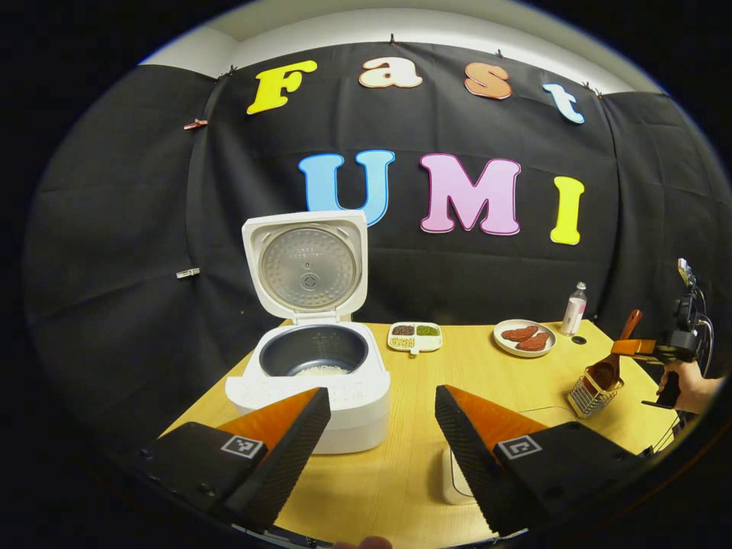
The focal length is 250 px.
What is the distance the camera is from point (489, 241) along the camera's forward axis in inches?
28.84

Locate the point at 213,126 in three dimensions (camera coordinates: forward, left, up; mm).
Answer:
(700, 666, 717)

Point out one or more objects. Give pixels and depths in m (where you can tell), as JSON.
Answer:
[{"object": "wire chopstick holder", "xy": [592, 393]}, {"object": "rice cooker", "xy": [313, 381], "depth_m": 0.281}, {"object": "white container", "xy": [453, 476]}, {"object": "small divided dish", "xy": [414, 337], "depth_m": 0.680}, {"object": "wooden spoon", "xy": [611, 366]}]

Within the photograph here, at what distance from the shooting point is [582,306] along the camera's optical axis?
1.744ft

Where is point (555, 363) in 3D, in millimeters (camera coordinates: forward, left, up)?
(468, -508, -271)

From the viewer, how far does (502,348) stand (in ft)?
1.872

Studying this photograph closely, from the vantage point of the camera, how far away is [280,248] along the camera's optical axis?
0.440m

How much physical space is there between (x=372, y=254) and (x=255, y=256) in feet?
1.421

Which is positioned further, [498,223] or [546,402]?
[498,223]

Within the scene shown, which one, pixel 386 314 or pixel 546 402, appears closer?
pixel 546 402

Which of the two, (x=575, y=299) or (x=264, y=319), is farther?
(x=264, y=319)

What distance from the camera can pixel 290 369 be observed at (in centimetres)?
45.4

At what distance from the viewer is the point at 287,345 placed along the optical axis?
465 mm

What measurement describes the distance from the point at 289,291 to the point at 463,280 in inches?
22.74

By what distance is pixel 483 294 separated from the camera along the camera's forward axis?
788 millimetres

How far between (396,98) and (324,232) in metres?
0.669

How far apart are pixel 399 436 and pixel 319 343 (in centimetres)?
27.7

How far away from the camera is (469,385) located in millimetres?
450
